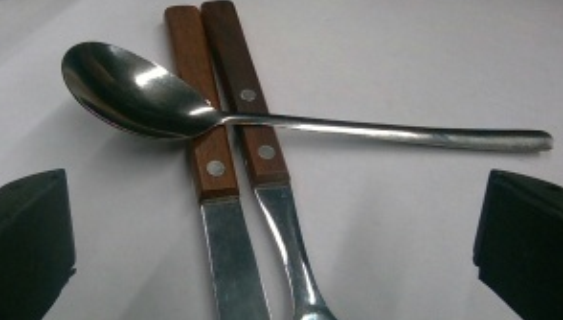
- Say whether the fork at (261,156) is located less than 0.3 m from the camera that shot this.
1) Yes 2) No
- 1) Yes
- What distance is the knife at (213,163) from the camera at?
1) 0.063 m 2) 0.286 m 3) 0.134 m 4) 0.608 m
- 3) 0.134 m
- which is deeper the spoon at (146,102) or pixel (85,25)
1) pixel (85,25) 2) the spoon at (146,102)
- 1) pixel (85,25)
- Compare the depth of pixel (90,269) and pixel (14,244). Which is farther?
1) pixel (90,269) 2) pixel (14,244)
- 1) pixel (90,269)
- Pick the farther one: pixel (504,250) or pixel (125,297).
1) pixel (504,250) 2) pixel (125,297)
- 2) pixel (125,297)
